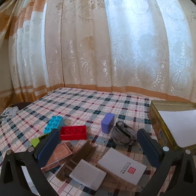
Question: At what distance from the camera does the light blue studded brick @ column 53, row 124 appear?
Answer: 0.191m.

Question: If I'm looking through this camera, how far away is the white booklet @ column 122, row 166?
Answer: 0.113m.

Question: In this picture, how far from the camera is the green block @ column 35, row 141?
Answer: 0.138m.

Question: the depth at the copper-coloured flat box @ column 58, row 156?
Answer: 0.137m.

